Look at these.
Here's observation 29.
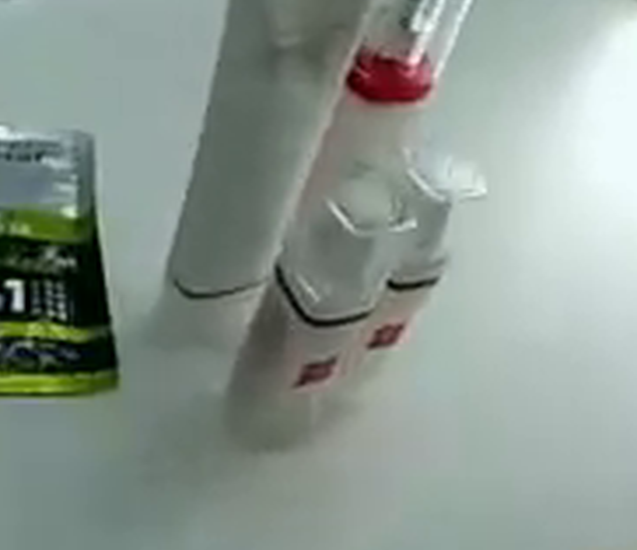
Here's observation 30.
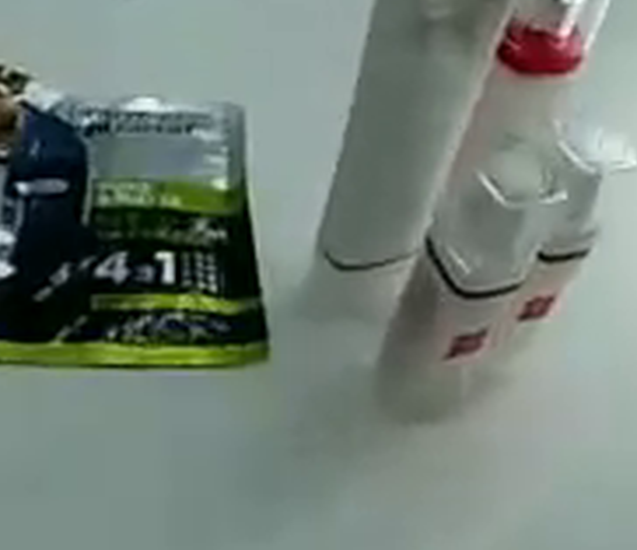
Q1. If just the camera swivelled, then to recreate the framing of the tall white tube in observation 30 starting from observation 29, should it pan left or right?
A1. Left

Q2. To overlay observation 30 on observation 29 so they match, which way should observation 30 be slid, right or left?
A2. Left

